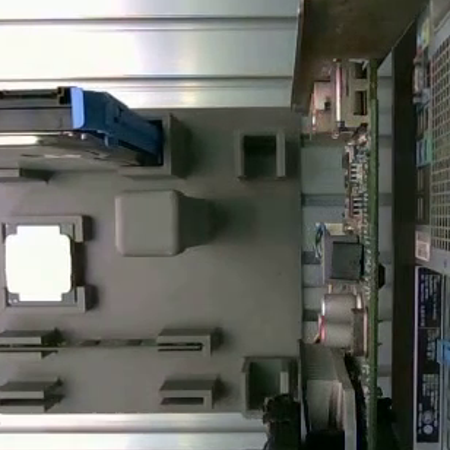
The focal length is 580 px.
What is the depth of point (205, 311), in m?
0.395
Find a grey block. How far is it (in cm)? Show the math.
Position in the image: (159, 222)
Edge pixels: (164, 190), (164, 254)
Span in the image = 254 - 190 = 64 px
Real span ≈ 2.8 cm
Distance from the camera = focal length * real span / span in the image = 580 * 2.8 / 64 = 25.4 cm
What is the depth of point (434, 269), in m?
0.331
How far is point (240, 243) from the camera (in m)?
0.392
